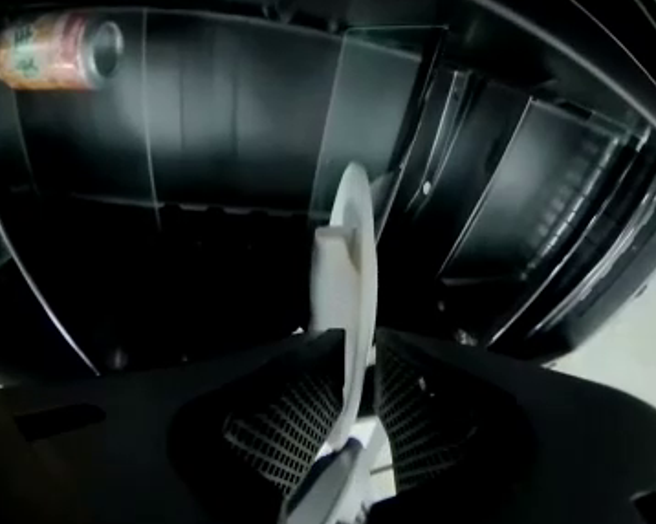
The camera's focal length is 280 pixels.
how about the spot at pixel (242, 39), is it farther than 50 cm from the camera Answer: No.
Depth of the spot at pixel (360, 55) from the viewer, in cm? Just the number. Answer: 26.8
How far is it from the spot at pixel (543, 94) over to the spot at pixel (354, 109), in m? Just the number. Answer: 0.224
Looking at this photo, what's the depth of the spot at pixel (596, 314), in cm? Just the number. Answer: 32.4
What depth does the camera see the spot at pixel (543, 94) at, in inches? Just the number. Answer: 7.7
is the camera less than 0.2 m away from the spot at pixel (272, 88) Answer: No.
